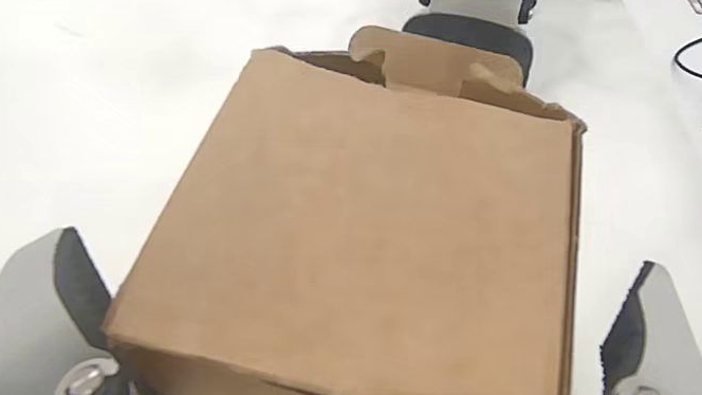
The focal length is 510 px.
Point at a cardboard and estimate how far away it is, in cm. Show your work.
Pixel: (349, 286)
Opposite edges: (171, 197), (570, 300)
Size in pixels = √((570 − 171)² + (300 − 197)²) = 412 px
True size ≈ 8.5 cm
Distance = focal length × true size ÷ size in pixels = 510 × 8.5 ÷ 412 = 10.5 cm
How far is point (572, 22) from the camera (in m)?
0.280
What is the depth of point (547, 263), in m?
0.102
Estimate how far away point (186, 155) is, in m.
0.214
